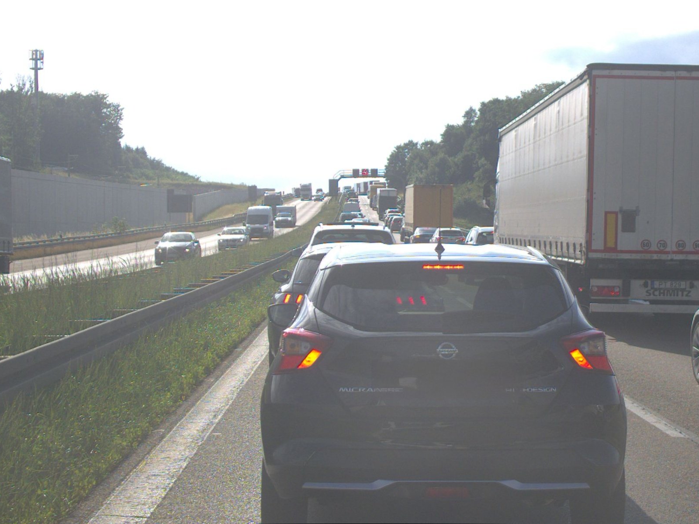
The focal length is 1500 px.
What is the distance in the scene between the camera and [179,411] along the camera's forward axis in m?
12.6

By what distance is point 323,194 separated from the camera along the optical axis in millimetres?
6907

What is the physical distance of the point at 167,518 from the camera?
7935mm

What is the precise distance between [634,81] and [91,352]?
40.1 feet

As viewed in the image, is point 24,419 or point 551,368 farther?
point 24,419

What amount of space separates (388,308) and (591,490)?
1.21 meters

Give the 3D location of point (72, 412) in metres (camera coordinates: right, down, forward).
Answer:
(-1.70, 0.92, 9.21)

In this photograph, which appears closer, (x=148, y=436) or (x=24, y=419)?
(x=24, y=419)

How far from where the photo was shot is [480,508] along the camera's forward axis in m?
6.59

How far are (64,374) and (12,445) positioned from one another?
10.4 feet

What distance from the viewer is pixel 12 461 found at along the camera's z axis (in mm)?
8122

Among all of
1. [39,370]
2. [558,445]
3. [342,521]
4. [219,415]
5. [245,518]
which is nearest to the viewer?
[558,445]

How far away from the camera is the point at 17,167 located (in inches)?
1833

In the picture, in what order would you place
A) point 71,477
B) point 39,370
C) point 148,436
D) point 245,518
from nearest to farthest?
point 245,518 → point 71,477 → point 39,370 → point 148,436

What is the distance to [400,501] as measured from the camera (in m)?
6.65

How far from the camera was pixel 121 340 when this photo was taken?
523 inches

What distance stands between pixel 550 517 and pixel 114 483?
341cm

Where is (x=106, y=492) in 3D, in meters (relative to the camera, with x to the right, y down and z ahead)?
(-1.45, 1.37, 8.95)

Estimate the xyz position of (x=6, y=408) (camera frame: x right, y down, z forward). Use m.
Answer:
(-2.03, 0.86, 8.89)

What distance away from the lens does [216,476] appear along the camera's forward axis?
939 centimetres

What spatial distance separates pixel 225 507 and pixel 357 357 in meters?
2.11

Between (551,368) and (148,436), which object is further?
(148,436)

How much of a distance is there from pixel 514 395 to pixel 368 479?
2.51ft
